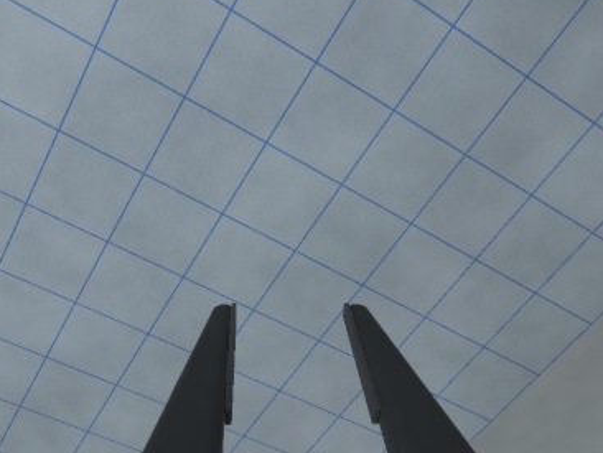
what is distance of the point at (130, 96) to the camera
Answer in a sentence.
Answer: The distance between the lens and the point at (130, 96) is 16.2 cm.
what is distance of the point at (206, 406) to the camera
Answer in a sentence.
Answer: The distance between the lens and the point at (206, 406) is 9.3 cm.
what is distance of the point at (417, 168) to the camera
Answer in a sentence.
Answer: The distance between the lens and the point at (417, 168) is 18.6 cm.
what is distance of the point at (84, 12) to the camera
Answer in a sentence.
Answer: The distance between the lens and the point at (84, 12) is 14.8 cm.
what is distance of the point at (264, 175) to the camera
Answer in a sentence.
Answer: The distance between the lens and the point at (264, 175) is 18.1 cm.
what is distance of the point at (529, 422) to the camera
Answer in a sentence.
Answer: The distance between the lens and the point at (529, 422) is 148.8 cm.
